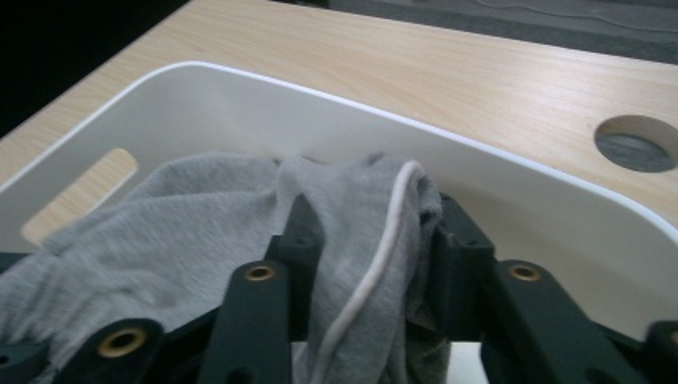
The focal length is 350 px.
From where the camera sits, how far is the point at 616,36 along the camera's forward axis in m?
1.206

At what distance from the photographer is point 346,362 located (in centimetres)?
7.2

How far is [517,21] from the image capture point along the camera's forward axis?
4.422ft

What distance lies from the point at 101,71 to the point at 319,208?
1.505 ft

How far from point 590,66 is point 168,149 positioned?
0.322 meters

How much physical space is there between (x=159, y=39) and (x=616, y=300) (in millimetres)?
508

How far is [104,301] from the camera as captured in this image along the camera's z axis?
0.352 feet

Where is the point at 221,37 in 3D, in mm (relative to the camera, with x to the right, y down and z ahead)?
(-137, -180, 404)

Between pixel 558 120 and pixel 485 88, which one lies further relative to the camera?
pixel 485 88

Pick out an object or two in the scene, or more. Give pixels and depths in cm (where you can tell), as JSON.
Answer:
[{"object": "white drawstring", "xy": [384, 256], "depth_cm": 7.7}, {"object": "garment", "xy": [184, 223]}, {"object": "basin wall", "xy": [518, 192], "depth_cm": 13.2}]

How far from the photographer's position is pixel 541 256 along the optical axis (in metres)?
0.146

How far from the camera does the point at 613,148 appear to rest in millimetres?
239

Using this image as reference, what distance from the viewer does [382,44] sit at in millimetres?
335

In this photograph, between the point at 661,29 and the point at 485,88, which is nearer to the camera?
the point at 485,88

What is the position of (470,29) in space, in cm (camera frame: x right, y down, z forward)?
(52.6, -64.4, 137.4)

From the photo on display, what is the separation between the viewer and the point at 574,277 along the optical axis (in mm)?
140

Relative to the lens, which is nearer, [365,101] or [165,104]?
[165,104]

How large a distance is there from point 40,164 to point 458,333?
22.2 cm
